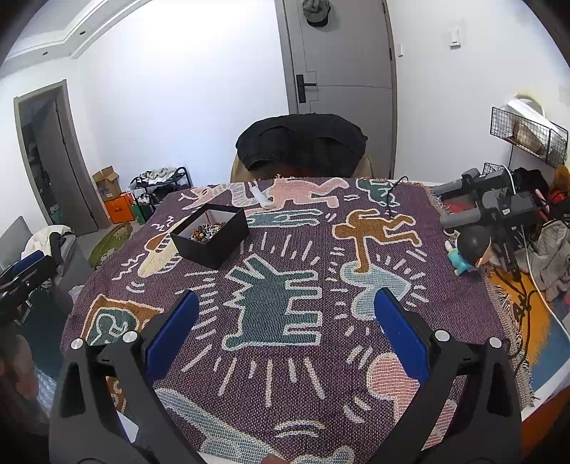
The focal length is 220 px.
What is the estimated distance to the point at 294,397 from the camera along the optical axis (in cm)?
18.8

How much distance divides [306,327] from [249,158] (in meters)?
0.603

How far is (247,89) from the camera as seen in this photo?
1480 mm

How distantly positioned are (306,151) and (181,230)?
52.8 centimetres

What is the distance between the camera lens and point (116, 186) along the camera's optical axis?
201.3cm

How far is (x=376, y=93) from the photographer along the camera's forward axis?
1395mm

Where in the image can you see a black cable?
[387,199]

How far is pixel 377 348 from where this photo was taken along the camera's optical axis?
222mm

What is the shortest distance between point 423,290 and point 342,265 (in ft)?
0.461

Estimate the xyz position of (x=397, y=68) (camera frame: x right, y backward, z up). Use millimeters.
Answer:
(871, -1202, 1251)

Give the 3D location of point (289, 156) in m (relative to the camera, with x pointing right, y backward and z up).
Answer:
(0.015, -0.755, 0.257)

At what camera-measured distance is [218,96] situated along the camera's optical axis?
152.1cm

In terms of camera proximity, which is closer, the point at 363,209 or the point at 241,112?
the point at 363,209

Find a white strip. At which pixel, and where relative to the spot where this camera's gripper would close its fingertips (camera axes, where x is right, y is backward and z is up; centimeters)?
(262,196), offset (-6.2, -43.3, 12.0)

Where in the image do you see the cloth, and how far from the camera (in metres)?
(278,303), 0.302 metres

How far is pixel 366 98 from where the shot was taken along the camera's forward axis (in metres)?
1.432

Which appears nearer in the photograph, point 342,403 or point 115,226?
point 342,403

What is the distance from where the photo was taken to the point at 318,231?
42.7 centimetres

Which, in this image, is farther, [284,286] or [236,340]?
[284,286]

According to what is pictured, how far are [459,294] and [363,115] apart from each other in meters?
1.666

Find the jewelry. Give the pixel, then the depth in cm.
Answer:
(206,229), 41.4 cm
